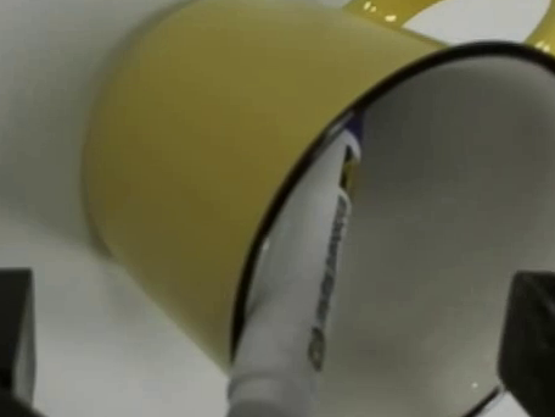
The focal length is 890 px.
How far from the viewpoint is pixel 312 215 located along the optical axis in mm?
184

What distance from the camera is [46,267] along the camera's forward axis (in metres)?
0.239

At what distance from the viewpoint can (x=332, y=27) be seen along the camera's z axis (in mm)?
191

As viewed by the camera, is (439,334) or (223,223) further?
(439,334)

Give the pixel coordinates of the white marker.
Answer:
(297,279)

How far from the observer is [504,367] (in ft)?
0.568

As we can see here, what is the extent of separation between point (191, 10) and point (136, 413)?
0.431 ft

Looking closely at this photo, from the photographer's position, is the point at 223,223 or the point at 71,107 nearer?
the point at 223,223

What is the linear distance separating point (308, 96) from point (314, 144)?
0.013 m

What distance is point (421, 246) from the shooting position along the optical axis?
0.779 ft

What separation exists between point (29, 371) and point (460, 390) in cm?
11.1

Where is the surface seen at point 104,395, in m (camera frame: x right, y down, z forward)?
(-0.053, 0.057, 0.270)

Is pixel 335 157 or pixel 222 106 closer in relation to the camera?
pixel 222 106

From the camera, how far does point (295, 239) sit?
0.177m

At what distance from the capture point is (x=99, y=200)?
0.220 metres

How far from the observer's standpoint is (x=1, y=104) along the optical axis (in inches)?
8.33

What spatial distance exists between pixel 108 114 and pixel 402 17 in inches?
3.14

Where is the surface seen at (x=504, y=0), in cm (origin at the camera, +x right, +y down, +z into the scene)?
(6.9, -6.5, 29.6)
